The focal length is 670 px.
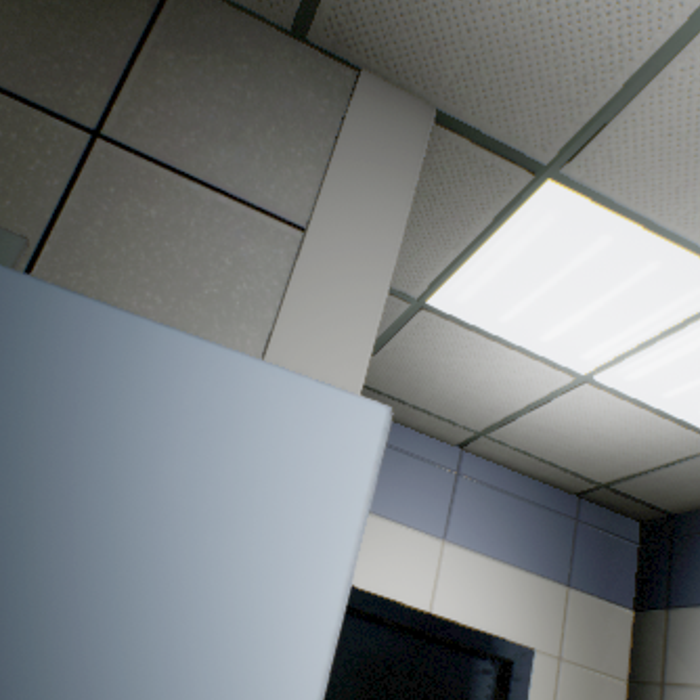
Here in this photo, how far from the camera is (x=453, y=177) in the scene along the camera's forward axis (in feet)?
8.95

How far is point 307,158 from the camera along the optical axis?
87.4 inches

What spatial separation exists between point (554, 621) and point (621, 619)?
570 mm

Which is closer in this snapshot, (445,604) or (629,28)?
(629,28)

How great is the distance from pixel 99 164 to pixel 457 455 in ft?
11.2

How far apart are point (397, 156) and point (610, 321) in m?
1.47

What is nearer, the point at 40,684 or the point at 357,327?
the point at 40,684

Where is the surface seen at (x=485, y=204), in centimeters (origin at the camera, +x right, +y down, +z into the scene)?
(52, -55, 281)

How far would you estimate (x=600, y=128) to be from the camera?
2436 mm

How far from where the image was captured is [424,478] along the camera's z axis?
14.9 ft

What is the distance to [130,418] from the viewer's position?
151cm

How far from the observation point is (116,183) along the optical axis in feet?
6.31

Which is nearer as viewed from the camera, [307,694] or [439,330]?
[307,694]

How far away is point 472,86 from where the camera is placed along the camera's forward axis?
2397mm

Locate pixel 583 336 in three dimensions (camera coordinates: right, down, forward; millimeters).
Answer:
(1114, -38, 3363)

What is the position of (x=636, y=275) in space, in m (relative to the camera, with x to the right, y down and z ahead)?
(1.17, -0.28, 2.95)

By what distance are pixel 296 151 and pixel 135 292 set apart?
74cm

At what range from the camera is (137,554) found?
1376 millimetres

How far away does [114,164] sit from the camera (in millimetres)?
1945

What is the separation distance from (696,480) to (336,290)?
336cm

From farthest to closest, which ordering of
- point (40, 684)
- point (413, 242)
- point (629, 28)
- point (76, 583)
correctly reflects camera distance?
1. point (413, 242)
2. point (629, 28)
3. point (76, 583)
4. point (40, 684)

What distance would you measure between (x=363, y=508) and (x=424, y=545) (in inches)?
116

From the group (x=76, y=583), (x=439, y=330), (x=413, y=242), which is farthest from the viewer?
(x=439, y=330)
